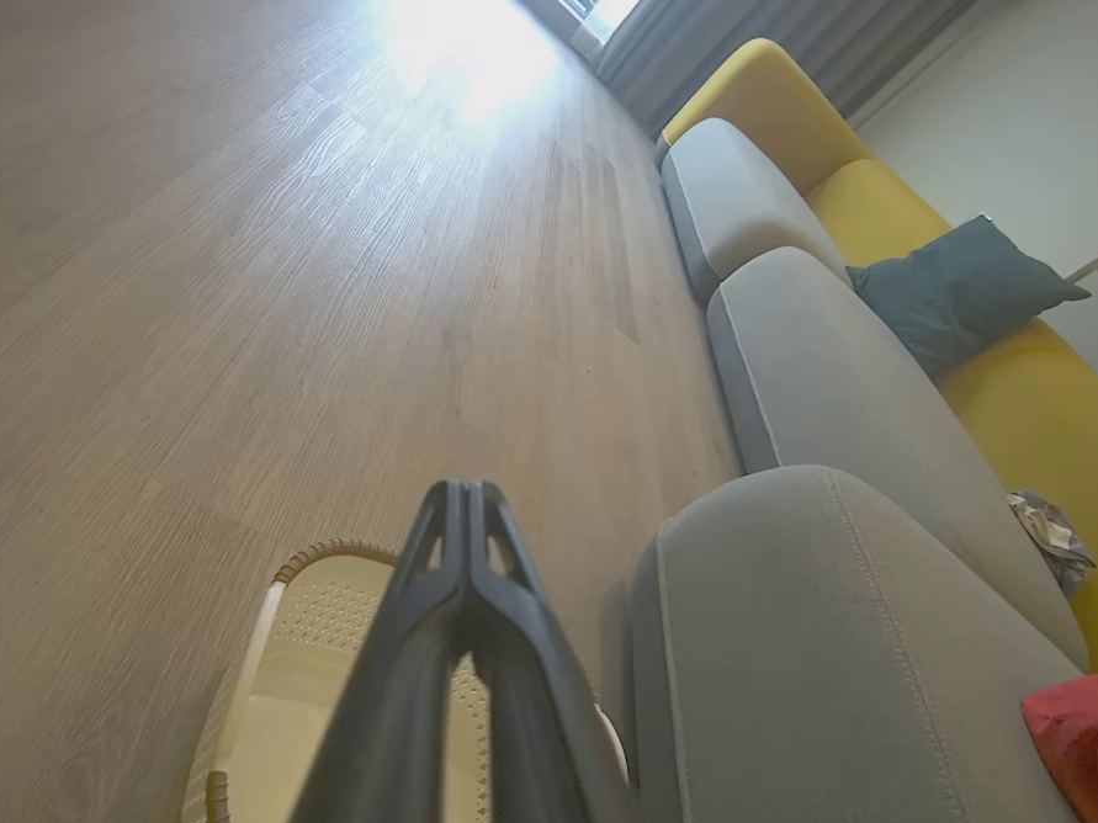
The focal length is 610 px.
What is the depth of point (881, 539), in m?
0.597
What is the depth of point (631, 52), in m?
2.935
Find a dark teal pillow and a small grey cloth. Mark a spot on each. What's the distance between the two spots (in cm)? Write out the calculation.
Dark teal pillow: pixel (959, 293), depth ≈ 157.8 cm
Small grey cloth: pixel (1041, 515), depth ≈ 109.7 cm
Offset in the image plane ≈ 56.8 cm
Depth offset = 157.8 - 109.7 = 48.1 cm
Total distance = √(offset in the image plane² + depth offset²) = √(56.8² + 48.1²) = 74.4 cm
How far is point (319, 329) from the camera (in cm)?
75.1
